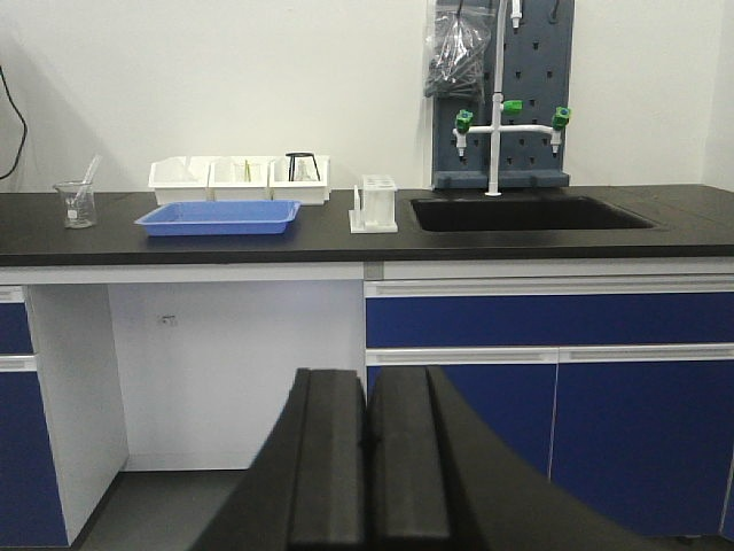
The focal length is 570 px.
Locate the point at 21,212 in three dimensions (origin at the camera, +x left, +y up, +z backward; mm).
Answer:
(885, 123, -1468)

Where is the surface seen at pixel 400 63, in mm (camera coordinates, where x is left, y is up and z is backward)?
(-92, 575, -1674)

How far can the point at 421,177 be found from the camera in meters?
1.768

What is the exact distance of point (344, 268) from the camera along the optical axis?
1.099m

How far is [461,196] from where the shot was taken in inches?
63.23

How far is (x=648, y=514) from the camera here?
4.131ft

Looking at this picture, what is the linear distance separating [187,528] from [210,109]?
45.49 inches

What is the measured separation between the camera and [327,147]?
5.729 feet

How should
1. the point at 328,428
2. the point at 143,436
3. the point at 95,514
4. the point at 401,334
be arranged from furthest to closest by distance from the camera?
the point at 143,436, the point at 95,514, the point at 401,334, the point at 328,428

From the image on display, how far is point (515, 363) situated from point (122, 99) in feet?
4.465

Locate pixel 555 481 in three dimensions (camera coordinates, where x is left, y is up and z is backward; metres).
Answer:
(-0.396, -0.469, -1.230)

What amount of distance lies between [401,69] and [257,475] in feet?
5.601

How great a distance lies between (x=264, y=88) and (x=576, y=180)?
0.992m

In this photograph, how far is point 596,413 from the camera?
1.190 metres

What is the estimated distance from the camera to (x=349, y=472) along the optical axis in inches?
3.24

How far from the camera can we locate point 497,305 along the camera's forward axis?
3.693 feet

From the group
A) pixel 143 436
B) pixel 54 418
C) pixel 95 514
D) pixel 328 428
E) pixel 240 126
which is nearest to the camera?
pixel 328 428

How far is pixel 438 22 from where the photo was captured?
1613 millimetres

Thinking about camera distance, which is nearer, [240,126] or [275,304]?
[275,304]

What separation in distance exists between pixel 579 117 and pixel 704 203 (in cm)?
44.3

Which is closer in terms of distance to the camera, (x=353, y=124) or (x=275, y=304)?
(x=275, y=304)

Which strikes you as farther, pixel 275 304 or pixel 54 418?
pixel 275 304

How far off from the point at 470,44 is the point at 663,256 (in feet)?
2.727
